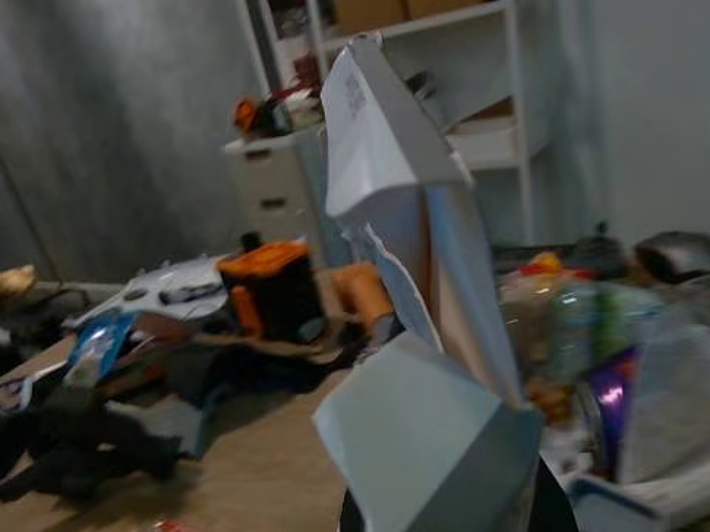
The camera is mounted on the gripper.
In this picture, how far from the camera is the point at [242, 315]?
Roughly 67 cm from the viewpoint.
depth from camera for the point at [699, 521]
Maybe 29 cm.
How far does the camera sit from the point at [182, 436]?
Its depth is about 52 cm.
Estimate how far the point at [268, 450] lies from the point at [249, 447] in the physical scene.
My estimate is 2 cm.
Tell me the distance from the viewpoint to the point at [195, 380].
The point at [195, 380] sits about 58 cm away.
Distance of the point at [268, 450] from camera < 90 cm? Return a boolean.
true
